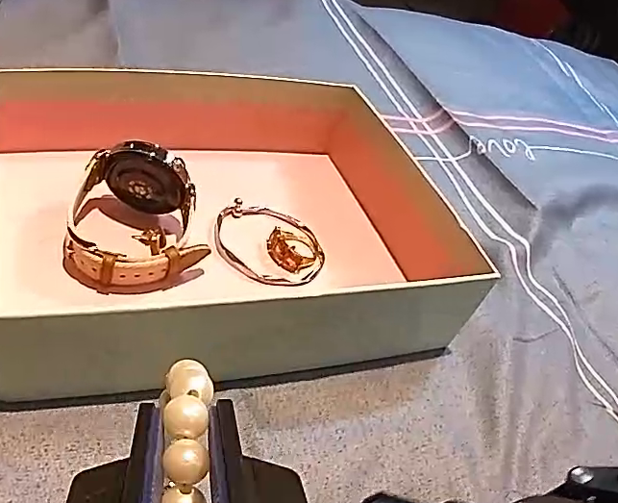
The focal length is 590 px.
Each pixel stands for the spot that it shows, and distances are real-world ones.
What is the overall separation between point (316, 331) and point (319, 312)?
0.01 m

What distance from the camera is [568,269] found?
0.35 metres

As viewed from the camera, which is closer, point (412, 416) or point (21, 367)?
point (21, 367)

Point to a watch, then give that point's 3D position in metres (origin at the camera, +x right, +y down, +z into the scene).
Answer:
(138, 221), at (-0.078, -0.014, 0.265)

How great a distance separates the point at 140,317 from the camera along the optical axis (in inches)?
6.76

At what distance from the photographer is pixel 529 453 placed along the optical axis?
233 millimetres

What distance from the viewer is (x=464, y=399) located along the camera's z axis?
0.25 metres

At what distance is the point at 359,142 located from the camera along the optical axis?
32.7 centimetres

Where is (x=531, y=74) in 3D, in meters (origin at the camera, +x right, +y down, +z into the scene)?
(0.240, -0.183, 0.575)

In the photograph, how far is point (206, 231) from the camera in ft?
0.91

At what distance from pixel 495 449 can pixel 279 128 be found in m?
0.20

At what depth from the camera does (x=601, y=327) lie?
32.5 centimetres

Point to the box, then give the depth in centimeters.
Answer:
(220, 337), 19.4 centimeters

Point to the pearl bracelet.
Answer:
[186,457]

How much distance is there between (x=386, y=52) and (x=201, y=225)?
278 mm

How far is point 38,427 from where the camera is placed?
175 millimetres

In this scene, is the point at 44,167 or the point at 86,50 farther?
the point at 86,50

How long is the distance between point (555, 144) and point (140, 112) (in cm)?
34.0

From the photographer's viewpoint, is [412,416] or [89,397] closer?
[89,397]

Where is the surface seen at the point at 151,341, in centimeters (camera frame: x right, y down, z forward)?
(-5.0, 2.9, 18.2)

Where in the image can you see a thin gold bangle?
(273,250)
